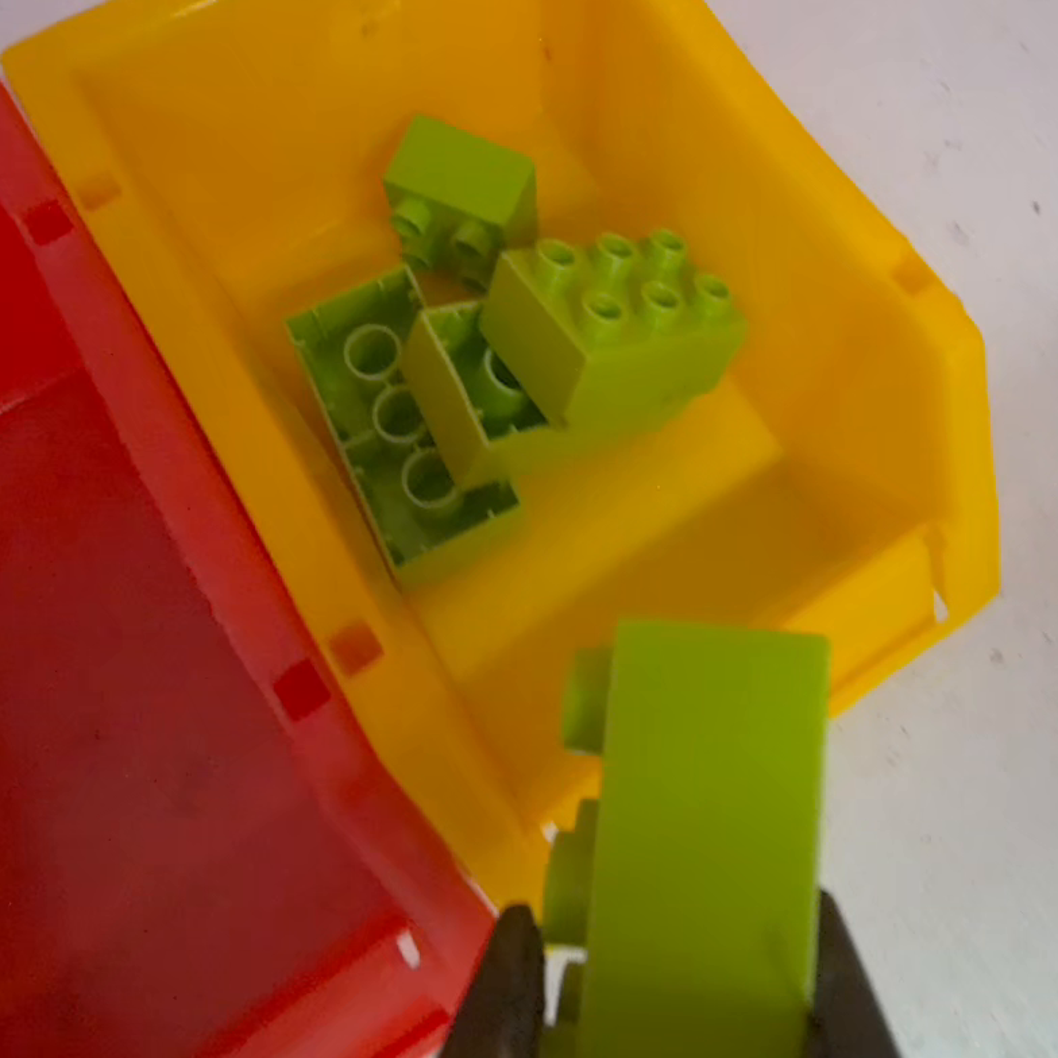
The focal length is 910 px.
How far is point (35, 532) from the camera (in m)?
0.215
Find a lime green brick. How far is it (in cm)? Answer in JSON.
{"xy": [433, 517], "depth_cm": 20.1}
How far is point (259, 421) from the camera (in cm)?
14.8
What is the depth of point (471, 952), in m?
0.154
